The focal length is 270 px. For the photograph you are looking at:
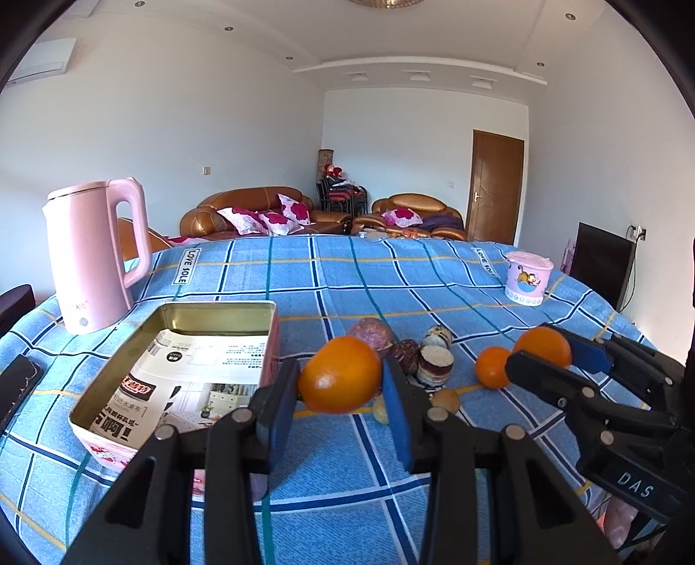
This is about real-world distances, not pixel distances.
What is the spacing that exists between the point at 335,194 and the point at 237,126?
6.007ft

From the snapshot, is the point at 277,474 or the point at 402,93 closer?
the point at 277,474

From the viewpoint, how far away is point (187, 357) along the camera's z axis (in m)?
0.25

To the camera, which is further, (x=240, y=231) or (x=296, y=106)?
(x=296, y=106)

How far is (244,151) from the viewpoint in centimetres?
268.3

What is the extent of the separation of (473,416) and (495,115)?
15.399 ft

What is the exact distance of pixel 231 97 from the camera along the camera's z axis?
220.6 cm

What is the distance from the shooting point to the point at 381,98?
11.475 ft

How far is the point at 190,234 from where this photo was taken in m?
2.10

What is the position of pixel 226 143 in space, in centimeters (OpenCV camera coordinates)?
(-126.9, -172.1, 241.2)

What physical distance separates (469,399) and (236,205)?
108.42 inches

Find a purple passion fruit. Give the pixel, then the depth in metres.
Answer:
[369,331], 0.247 metres

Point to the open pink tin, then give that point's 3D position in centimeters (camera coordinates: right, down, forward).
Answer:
(190, 365), at (-15.4, 7.0, 23.8)

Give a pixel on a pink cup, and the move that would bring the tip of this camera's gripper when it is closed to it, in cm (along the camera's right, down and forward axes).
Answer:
(527,278), offset (34.1, -6.9, 26.5)

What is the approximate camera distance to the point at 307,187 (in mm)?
4039

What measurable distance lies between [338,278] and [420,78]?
4.25m

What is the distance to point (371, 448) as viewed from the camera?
0.559 feet

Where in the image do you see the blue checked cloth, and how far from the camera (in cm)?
(347, 278), 43.8 cm

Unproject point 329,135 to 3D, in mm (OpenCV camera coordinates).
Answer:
(-194, -2838, 4056)

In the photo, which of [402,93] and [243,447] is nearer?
[243,447]

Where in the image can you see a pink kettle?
(93, 257)

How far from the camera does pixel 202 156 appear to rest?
2.19 meters
